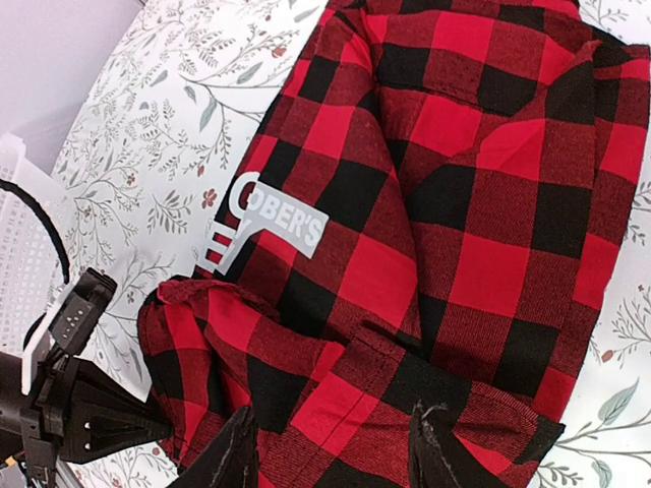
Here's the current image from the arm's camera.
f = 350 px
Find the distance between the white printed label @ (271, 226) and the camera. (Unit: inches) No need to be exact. 9 in
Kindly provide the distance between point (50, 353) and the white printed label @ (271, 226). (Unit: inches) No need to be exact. 7 in
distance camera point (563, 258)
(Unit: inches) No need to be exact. 6 in
